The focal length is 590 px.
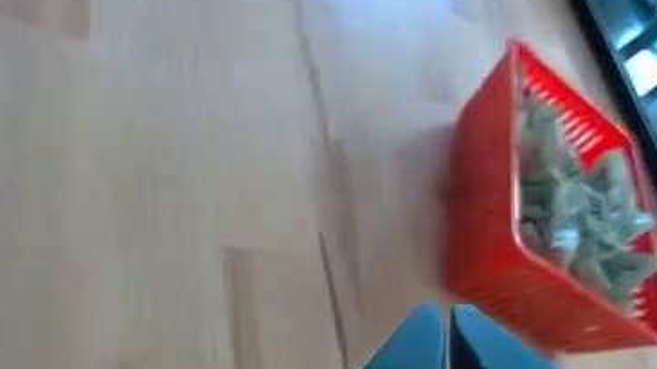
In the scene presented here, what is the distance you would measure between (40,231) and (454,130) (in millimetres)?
229

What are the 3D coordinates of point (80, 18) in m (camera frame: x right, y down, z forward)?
(-0.091, -0.061, 0.236)

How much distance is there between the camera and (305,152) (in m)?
0.265

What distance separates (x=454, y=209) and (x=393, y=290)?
64 millimetres

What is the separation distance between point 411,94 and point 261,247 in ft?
0.505

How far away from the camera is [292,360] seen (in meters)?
0.206

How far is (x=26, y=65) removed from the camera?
0.699 feet

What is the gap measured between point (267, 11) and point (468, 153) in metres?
0.123

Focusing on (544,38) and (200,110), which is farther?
(544,38)

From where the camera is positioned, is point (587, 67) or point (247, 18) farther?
point (587, 67)

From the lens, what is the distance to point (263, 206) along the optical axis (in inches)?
9.30

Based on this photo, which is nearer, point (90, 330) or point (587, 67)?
point (90, 330)

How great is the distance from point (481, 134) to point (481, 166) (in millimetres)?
25

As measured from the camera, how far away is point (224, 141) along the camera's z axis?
0.796ft

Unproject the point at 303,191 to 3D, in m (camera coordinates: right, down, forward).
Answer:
(-0.010, 0.003, 0.252)

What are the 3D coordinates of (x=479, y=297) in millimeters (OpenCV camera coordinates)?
(70, 52, 263)

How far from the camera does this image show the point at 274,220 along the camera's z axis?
0.235 meters

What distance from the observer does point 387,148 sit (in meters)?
0.299

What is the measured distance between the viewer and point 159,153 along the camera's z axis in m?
0.223

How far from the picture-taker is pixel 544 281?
0.233 m

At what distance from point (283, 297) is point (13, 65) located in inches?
4.64

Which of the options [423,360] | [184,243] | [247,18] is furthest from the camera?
[247,18]

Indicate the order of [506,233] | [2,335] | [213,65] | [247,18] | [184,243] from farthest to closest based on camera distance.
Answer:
[247,18], [213,65], [506,233], [184,243], [2,335]
